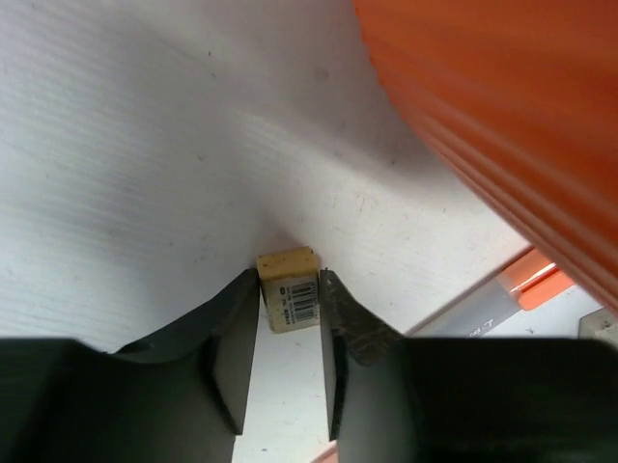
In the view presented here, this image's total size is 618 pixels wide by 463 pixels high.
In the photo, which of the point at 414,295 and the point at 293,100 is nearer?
the point at 293,100

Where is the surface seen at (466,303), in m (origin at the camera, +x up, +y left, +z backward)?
(-0.033, -0.080, -0.182)

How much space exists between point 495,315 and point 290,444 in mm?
149

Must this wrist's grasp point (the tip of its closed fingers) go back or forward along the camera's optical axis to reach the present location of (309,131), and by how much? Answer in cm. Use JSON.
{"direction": "back", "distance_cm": 2.9}

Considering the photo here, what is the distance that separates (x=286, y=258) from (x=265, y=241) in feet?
0.034

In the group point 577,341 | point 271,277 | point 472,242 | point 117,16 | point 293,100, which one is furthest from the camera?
point 472,242

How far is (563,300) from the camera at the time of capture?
0.210 metres

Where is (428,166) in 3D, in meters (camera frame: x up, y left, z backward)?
(0.025, -0.046, -0.138)

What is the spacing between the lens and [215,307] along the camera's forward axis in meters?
0.101

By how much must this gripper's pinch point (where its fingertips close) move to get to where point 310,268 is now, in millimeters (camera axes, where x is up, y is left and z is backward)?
(4, -9, 9)

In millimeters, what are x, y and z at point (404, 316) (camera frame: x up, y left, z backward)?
(-40, -51, -187)

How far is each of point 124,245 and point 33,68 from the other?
0.191 ft

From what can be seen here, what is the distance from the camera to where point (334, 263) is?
0.513 feet

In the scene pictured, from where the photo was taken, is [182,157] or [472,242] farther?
[472,242]

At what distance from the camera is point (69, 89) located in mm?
99

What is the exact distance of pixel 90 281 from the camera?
0.135 meters

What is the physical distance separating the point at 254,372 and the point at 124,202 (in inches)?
4.25

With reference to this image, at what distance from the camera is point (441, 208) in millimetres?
152

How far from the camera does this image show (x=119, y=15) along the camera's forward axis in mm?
93

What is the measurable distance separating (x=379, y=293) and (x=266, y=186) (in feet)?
0.255

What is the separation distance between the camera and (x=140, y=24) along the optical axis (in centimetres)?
9.5

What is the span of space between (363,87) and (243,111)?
0.037 m

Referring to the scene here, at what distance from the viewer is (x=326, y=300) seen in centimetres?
10.9

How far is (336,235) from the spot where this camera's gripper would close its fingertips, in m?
0.025

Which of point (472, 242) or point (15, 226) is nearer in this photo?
point (15, 226)

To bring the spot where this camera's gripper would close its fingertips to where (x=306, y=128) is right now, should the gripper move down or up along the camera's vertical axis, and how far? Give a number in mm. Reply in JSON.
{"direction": "up", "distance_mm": 50}

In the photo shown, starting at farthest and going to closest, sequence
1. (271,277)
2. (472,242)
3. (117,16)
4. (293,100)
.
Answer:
(472,242) → (271,277) → (293,100) → (117,16)
